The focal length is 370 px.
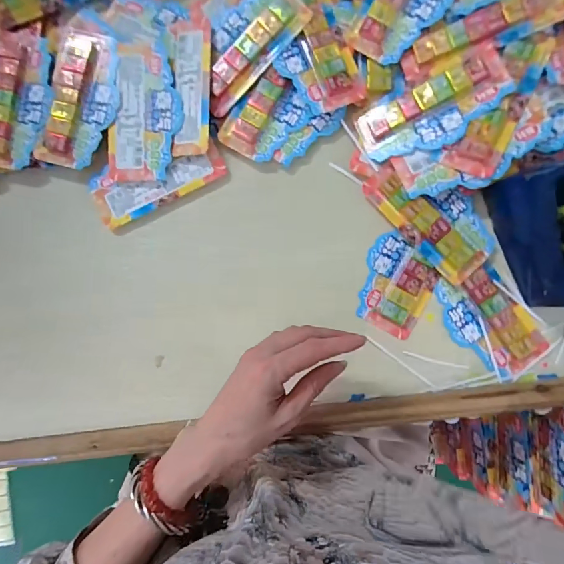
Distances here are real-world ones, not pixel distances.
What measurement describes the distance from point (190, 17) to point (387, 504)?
528 millimetres

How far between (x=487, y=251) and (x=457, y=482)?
48.1cm

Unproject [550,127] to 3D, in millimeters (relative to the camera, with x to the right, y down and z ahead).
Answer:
(259, -149, 361)

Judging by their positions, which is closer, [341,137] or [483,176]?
[483,176]

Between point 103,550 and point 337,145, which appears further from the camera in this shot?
point 337,145

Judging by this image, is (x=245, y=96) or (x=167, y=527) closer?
(x=167, y=527)

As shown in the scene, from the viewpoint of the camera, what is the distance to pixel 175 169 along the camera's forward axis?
407mm

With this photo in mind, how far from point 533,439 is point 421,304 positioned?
266 millimetres

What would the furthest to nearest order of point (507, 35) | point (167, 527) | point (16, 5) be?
1. point (16, 5)
2. point (507, 35)
3. point (167, 527)

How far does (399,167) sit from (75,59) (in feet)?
1.187

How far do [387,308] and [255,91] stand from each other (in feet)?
0.898

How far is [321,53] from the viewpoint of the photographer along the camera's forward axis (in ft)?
1.288

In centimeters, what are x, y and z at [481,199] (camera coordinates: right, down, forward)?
(21.5, -8.9, 40.4)

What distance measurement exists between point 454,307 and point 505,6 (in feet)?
0.978

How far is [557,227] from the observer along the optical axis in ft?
1.107

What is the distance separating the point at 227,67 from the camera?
15.76 inches

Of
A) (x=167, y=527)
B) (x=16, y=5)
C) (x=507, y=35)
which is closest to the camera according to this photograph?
(x=167, y=527)

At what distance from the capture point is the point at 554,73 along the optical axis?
0.363 metres

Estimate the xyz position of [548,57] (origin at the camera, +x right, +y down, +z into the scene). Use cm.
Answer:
(25.6, -21.6, 36.1)

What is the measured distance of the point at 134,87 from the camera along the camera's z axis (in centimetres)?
39.9

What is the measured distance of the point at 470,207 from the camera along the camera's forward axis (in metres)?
0.395

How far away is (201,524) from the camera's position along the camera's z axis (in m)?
0.310

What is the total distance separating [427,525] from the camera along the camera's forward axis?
0.954 ft
